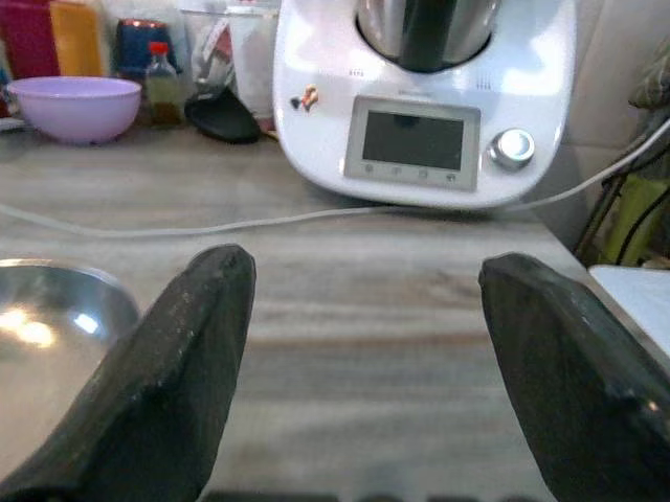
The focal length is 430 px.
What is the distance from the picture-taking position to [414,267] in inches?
12.39

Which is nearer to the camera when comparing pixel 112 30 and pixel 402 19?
pixel 402 19

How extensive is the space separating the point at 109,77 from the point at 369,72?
1.347 ft

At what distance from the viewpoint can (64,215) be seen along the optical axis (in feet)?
1.119

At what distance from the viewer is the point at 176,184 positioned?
1.394ft

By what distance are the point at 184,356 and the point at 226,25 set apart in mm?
603

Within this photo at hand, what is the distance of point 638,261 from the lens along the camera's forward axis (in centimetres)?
60.8

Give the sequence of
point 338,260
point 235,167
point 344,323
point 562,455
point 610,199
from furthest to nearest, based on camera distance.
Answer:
point 610,199 > point 235,167 > point 338,260 > point 344,323 > point 562,455

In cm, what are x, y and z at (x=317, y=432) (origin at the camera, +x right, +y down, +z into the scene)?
(-0.7, 8.0, 17.9)

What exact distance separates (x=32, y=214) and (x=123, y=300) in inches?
8.11

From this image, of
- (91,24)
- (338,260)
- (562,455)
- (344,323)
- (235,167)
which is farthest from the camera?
(91,24)

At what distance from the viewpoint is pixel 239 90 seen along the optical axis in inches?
23.36

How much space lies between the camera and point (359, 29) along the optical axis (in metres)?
0.435

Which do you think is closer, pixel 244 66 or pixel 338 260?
pixel 338 260

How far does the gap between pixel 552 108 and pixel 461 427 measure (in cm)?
32.9

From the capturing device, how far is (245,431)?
0.177 meters

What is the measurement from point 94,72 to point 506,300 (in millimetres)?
677

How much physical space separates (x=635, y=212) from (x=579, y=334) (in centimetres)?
66.0

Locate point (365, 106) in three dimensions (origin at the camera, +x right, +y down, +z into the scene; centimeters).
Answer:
(3.1, -13.3, 40.3)

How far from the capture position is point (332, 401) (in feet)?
0.640

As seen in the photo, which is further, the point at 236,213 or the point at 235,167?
the point at 235,167

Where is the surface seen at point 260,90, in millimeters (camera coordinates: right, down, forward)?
(-104, -219, 599)

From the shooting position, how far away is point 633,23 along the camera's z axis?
61.7cm
